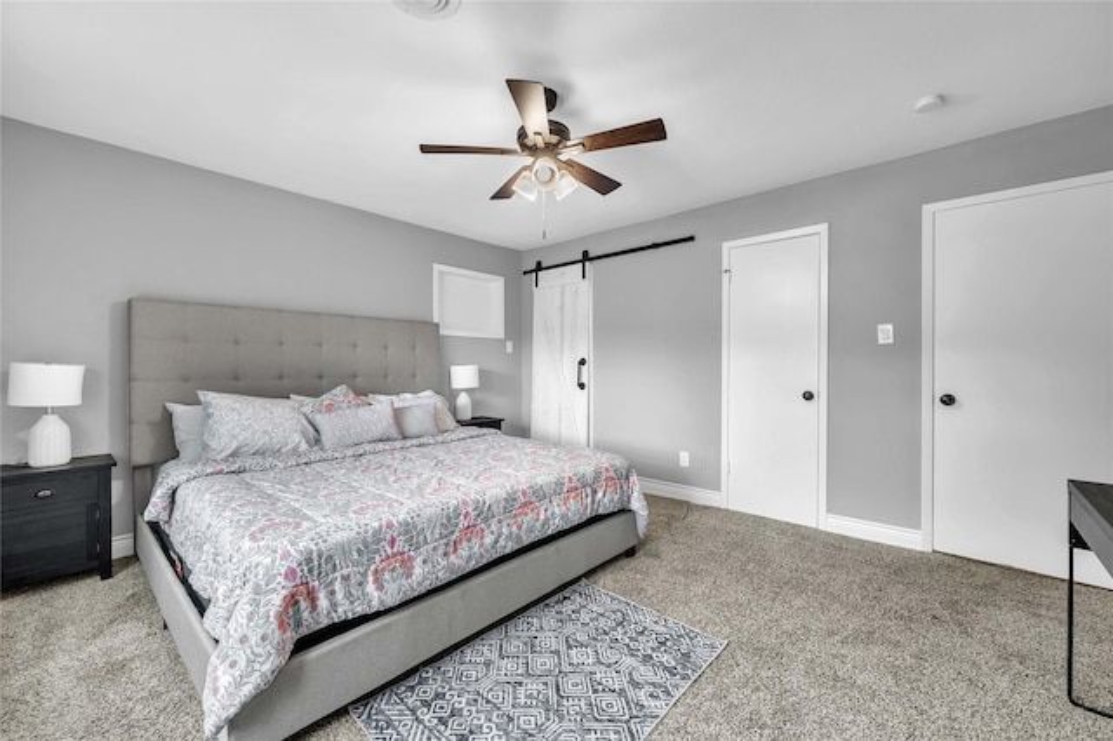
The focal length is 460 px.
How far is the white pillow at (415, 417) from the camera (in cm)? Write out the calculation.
Opposite edges: (395, 422), (436, 417)
True size ≈ 30.5 cm
Size in the image = √((436 − 395)² + (422 − 417)²) = 41 px
Distance from the camera = focal length × true size ÷ size in the image = 460 × 30.5 ÷ 41 = 342.2 cm
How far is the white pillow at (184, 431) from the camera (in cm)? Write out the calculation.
Opposite edges: (180, 403), (196, 459)
True size ≈ 34.0 cm
Size in the image = √((196 − 180)² + (459 − 403)²) = 58 px
Distance from the camera = focal length × true size ÷ size in the image = 460 × 34.0 ÷ 58 = 269.7 cm
